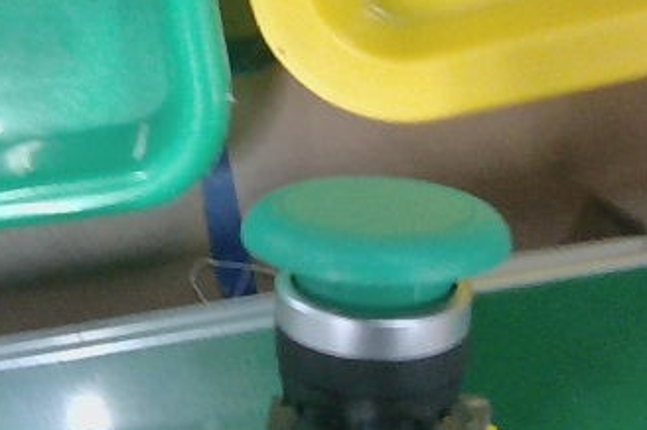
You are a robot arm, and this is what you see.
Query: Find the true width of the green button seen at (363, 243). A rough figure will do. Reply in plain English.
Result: 4cm or so.
